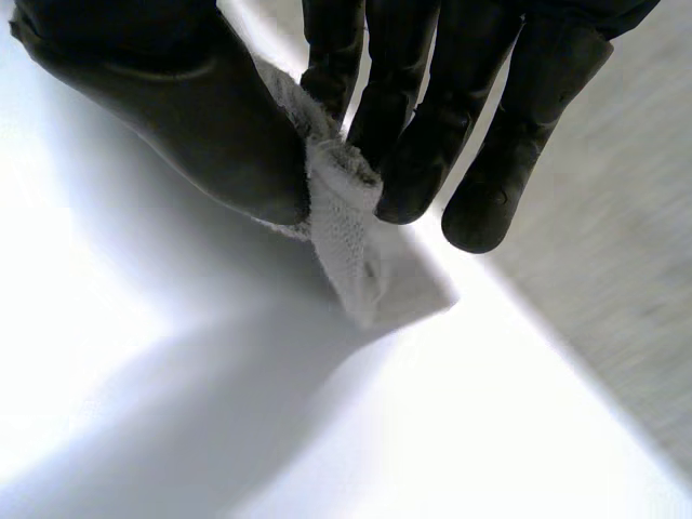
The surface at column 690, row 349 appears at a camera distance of 463 mm.
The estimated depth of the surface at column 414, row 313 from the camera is 444 mm.
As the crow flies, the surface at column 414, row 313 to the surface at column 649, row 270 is 271 mm.
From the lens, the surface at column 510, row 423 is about 420 mm away.
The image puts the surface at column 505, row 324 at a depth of 506 mm.
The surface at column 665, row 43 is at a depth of 423 mm.
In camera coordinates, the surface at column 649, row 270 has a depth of 470 mm.
